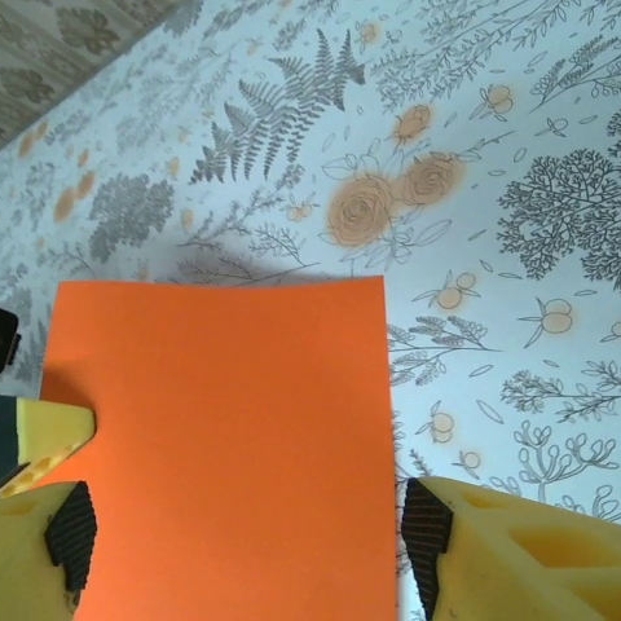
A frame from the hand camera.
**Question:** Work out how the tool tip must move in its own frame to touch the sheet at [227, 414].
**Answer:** 0.9 cm left / 9.1 cm down / 14.9 cm forward.

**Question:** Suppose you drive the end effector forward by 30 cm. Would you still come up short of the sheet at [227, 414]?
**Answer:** No.

